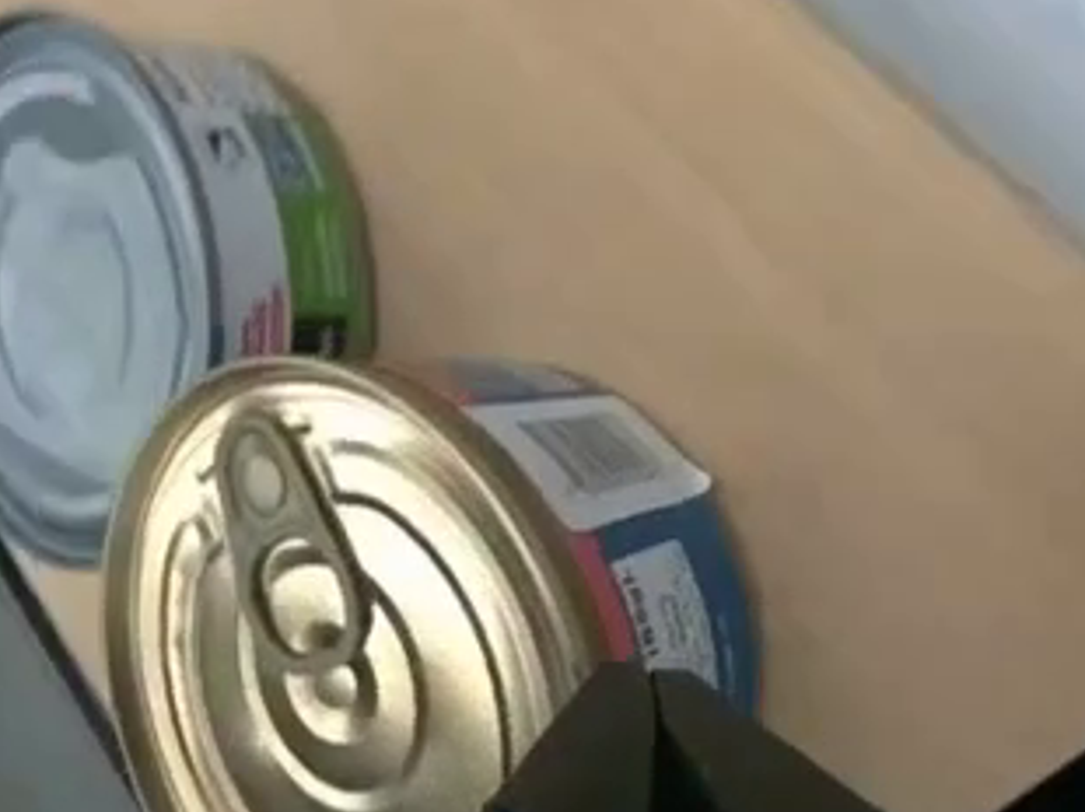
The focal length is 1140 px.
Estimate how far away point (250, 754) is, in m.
0.143
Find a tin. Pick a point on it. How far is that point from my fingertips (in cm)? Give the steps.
Where the fingertips would meet: pixel (657, 708), depth ~ 10.9 cm
Tin: pixel (414, 537), depth ~ 12.5 cm
Ahead = object depth - fingertip depth = 12.5 - 10.9 = 1.6 cm
Right of the fingertips ~ -2.5 cm
Down from the fingertips ~ -1.6 cm
Total distance = sqrt(ahead**2 + right**2 + down**2) = sqrt(1.6**2 + (-2.5)**2 + (-1.6)**2) = 3.4 cm
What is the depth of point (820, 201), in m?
0.131
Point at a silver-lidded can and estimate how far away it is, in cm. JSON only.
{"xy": [134, 232], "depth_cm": 16.1}
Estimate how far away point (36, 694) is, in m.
2.326
